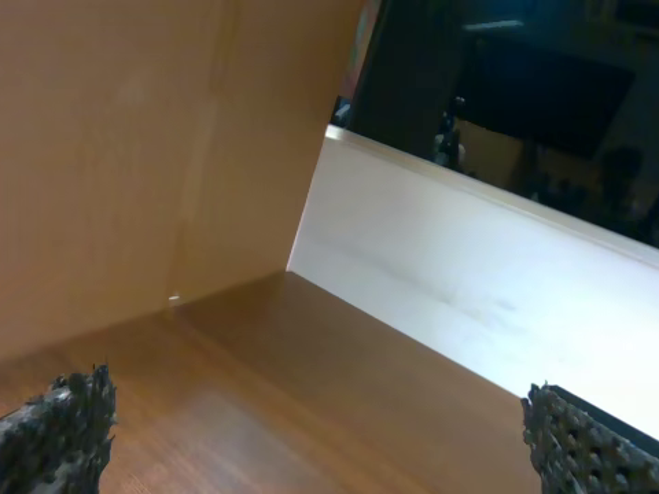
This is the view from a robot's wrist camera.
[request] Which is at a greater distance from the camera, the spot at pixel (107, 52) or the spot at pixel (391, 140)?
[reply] The spot at pixel (391, 140)
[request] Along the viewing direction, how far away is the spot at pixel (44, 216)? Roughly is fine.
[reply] About 55 cm
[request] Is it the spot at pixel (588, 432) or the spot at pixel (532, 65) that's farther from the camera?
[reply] The spot at pixel (532, 65)
